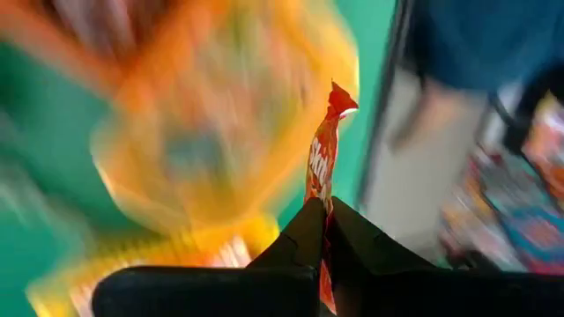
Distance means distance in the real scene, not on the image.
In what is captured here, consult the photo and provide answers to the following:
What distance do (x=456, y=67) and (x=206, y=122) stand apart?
0.267 meters

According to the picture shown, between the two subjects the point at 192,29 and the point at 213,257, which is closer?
the point at 192,29

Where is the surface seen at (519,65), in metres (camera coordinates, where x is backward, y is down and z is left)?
(-0.279, -0.095, -0.232)

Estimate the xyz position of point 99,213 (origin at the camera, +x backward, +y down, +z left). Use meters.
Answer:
(-0.209, 0.038, 0.137)

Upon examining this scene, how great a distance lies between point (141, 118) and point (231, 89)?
0.062m

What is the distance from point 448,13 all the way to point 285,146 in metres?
0.228

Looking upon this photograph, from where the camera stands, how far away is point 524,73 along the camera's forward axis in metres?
0.286

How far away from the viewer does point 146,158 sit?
196 millimetres

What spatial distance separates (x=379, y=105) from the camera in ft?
0.931

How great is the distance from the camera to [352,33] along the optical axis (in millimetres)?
244

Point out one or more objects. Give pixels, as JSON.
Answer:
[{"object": "red candy packet", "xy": [322, 151]}]

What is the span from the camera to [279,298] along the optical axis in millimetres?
36

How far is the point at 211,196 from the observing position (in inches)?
8.53

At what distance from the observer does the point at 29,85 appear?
16.7 cm

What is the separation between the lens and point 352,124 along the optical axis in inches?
10.98

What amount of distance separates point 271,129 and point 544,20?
0.278 m

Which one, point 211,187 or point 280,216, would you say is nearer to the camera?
point 211,187

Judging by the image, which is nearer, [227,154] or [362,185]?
[227,154]
